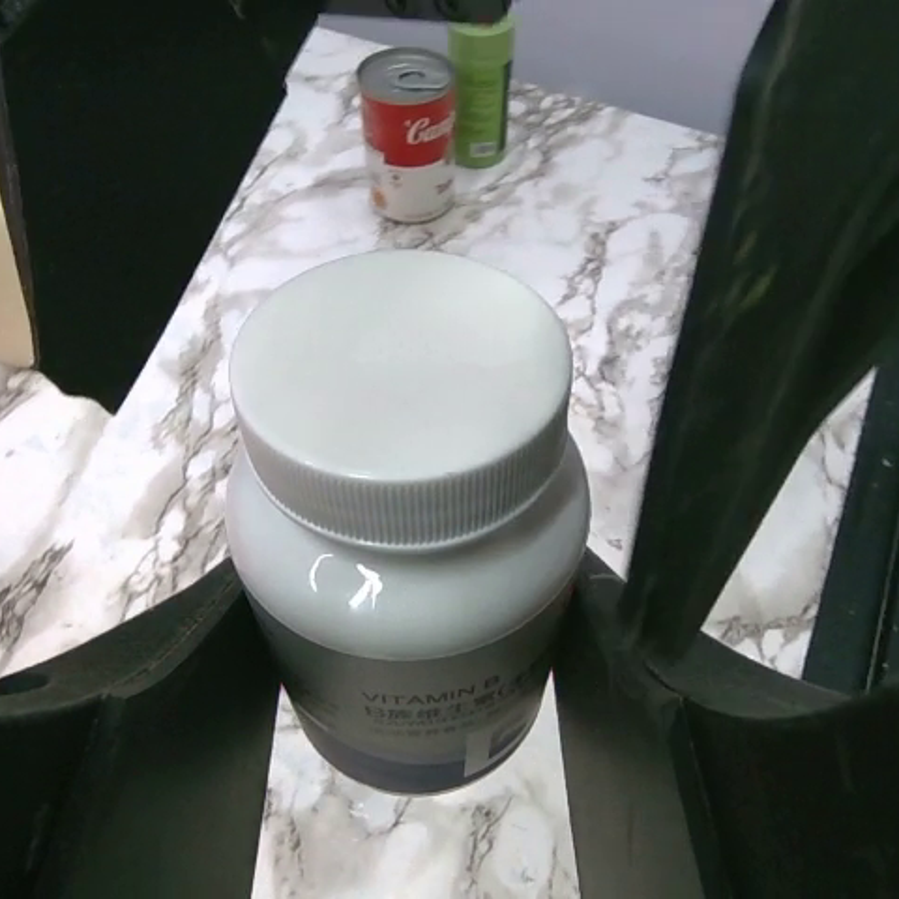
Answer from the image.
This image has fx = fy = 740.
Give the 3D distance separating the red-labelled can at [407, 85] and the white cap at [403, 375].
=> 18.8 in
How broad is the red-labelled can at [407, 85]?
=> 2.4 in
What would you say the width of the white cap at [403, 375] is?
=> 1.4 in
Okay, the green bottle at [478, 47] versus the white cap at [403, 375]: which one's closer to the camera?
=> the white cap
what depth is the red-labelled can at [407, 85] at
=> 19.3 in
